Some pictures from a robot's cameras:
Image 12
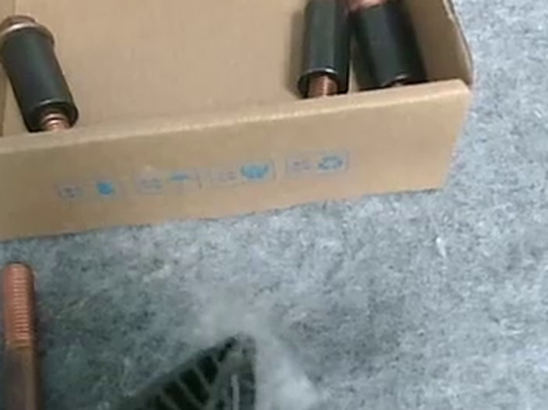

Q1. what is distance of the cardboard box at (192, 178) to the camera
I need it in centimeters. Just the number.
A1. 21.1

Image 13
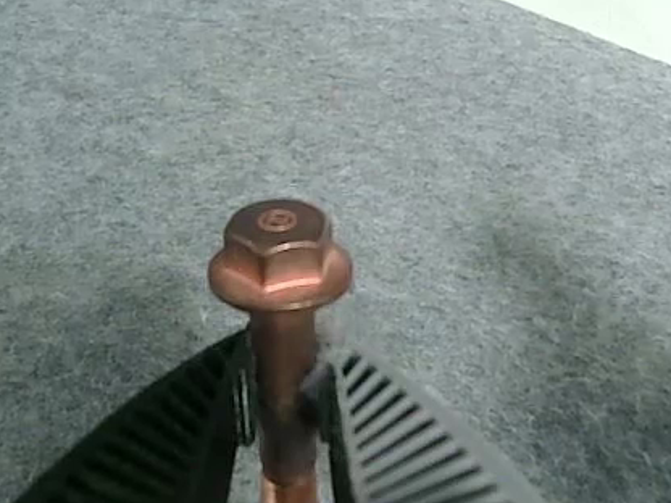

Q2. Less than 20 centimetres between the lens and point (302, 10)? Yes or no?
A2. no

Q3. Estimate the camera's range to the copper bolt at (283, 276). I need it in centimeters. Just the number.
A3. 11.4

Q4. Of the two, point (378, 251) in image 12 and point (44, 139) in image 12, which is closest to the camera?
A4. point (44, 139) in image 12

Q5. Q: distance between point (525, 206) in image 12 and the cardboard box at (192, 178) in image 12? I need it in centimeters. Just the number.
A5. 10.8

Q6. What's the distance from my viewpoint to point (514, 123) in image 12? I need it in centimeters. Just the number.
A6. 24.4

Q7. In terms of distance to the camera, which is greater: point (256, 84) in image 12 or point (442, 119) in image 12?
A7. point (256, 84) in image 12

